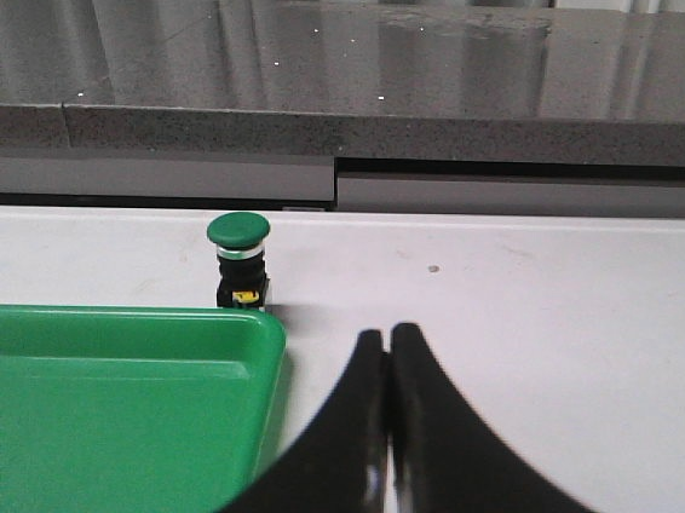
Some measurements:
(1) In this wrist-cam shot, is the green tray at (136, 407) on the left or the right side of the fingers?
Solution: left
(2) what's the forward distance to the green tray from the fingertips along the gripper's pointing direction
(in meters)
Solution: 0.181 m
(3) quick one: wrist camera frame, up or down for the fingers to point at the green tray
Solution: down
